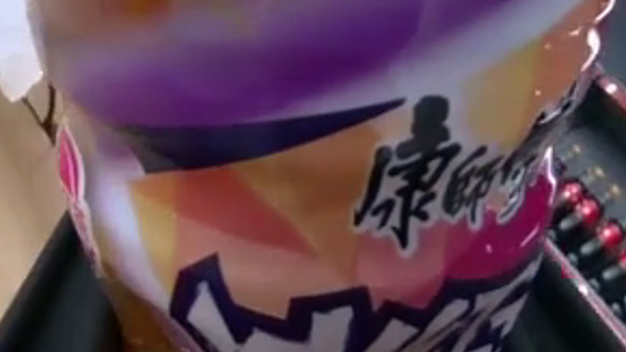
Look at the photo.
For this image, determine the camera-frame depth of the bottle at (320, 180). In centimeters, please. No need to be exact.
7 cm

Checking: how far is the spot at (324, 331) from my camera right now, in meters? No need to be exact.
0.08 m

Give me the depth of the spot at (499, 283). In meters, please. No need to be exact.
0.08 m

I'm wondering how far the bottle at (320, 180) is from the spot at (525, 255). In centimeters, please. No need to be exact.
3 cm

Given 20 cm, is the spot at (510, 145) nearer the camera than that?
yes

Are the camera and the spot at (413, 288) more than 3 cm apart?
yes

